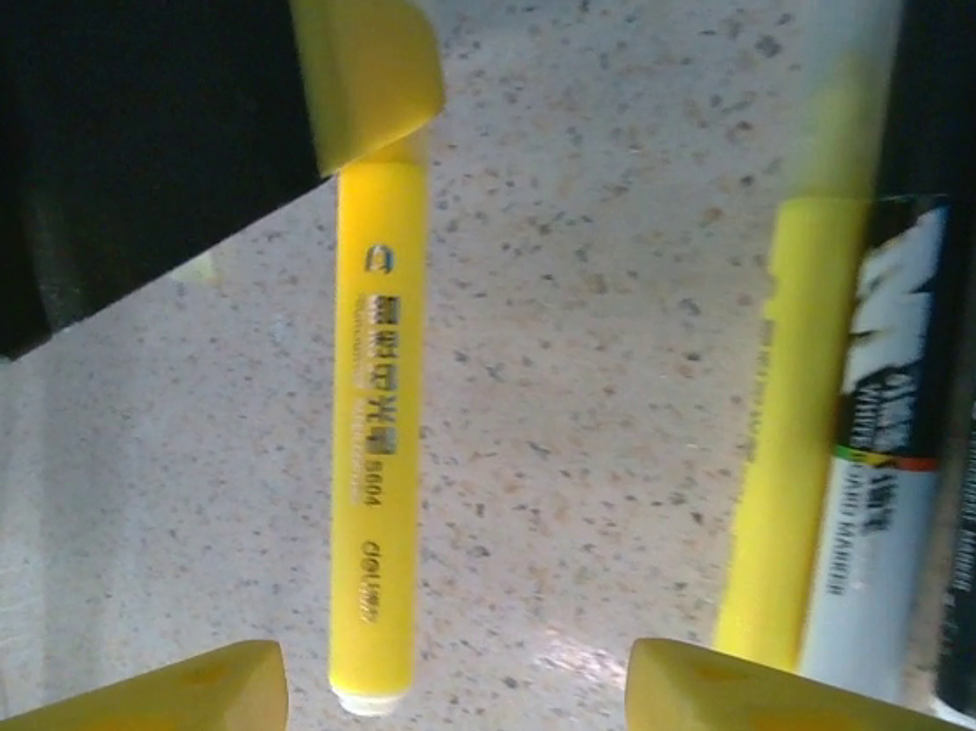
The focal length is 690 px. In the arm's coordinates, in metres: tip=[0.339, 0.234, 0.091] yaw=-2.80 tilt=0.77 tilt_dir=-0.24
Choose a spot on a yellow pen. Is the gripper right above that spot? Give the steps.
Yellow pen: pixel (373, 429)
Spot straight below the gripper: (675, 552)
Gap right in the image ≈ -0.030 m
Gap up in the image ≈ 0.031 m
Image right, in the arm's axes = (cos(yaw), sin(yaw)) = (cos(-2.80), sin(-2.80)) = (-0.942, -0.335)
Image up, in the arm's axes = (-sin(yaw), cos(yaw)) = (0.335, -0.942)
Move = gap right × image right + gap up × image up = -0.030 × (-0.942, -0.335) + 0.031 × (0.335, -0.942) = (0.039, -0.019) m
Target = tip + move = (0.339, 0.234) + (0.039, -0.019) = (0.378, 0.215) m
Length of the move = √(0.039² + (-0.019)²) = 0.043 m
Lined up (within 0.02 m)? 0.043 ≥ 0.02, so no
